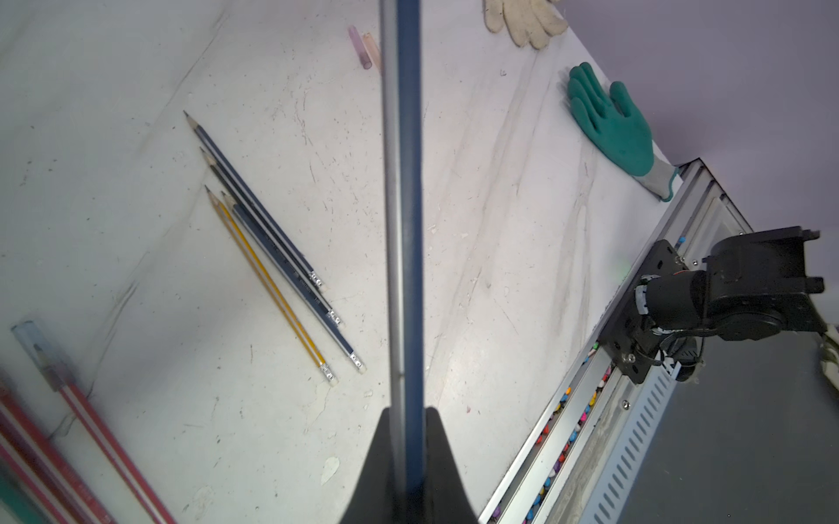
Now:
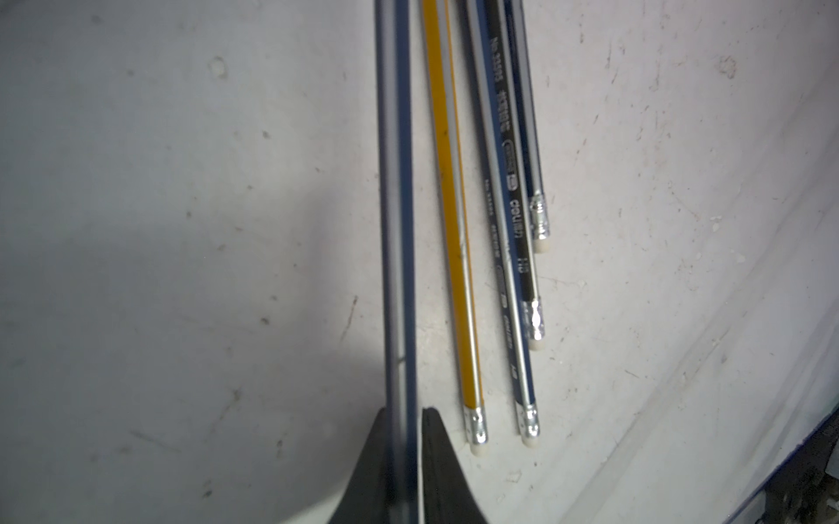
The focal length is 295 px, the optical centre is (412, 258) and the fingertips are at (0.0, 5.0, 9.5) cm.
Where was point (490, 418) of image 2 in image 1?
[338, 370]
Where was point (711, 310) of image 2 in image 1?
[459, 267]
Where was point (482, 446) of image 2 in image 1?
[335, 382]
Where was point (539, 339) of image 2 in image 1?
[340, 325]
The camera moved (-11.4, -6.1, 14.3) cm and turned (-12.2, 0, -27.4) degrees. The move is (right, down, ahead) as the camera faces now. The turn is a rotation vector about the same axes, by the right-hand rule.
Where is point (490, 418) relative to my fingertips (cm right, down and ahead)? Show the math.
In image 1: (338, 370)
Lens distortion: small
Without the rotation = (338, 370) rotated by (12.2, 0, 27.4) degrees = (314, 261)
Disparity in x = 314 - 490 = -176 px
Pixels from centre = 314 - 412 = -98 px
Depth = (focal length * move right - pixels from centre * move ahead) / disparity = (295 * (-11.4) - (-98) * 14.3) / (-176) = (-3363 - (-1401.4)) / (-176) = -1961.6 / (-176) = 11.1 cm
Right of the camera: about 2.9 cm
Down from the camera: about 5.7 cm
Offset = (right, down, depth) - fingertips = (2.9, 5.7, 11.1) - (0.0, 5.0, 9.5) = (2.9, 0.7, 1.6) cm
Between the fingers? maybe
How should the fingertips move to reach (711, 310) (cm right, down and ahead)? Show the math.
In image 1: (459, 267)
Lens distortion: small
Without the rotation = (459, 267) rotated by (12.2, 0, 27.4) degrees = (465, 227)
Disparity in x = 465 - 711 = -246 px
Pixels from centre = 465 - 412 = 53 px
Depth = (focal length * move right - pixels from centre * move ahead) / disparity = (295 * (-11.4) - 53 * 14.3) / (-246) = (-3363 - 757.9) / (-246) = -4120.9 / (-246) = 16.8 cm
Right of the camera: about 17.1 cm
Down from the camera: about 2.8 cm
Offset = (right, down, depth) - fingertips = (17.1, 2.8, 16.8) - (0.0, 5.0, 9.5) = (17.1, -2.2, 7.3) cm
Between the fingers? no
